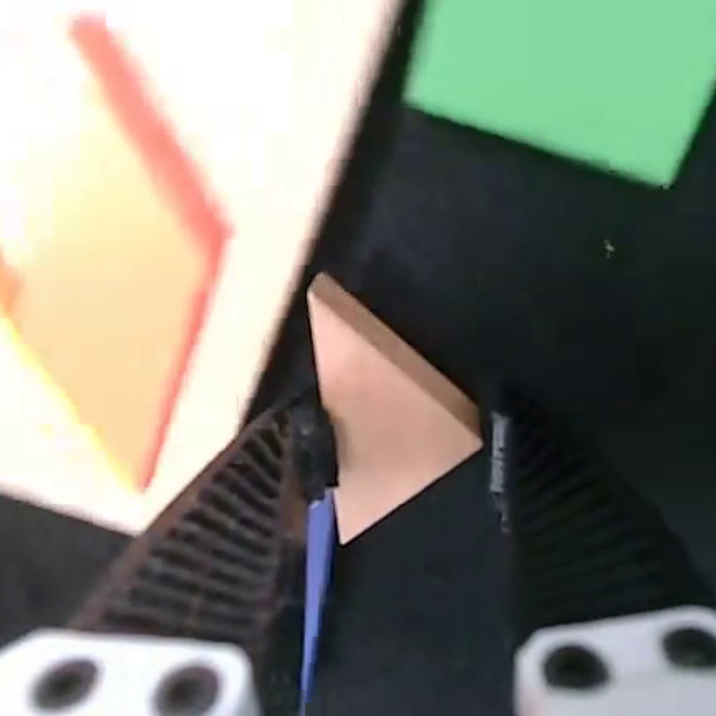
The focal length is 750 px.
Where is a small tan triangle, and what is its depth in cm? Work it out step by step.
Pixel: (388, 411)
Edge pixels: (325, 409), (460, 389)
Apparent size = √((460 − 325)² + (409 − 389)²) = 136 px
Real size ≈ 2.3 cm
Depth = focal length × real size / apparent size = 750 × 2.3 / 136 = 12.7 cm
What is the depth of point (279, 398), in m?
0.135
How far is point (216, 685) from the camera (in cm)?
7.3
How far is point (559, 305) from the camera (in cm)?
12.5
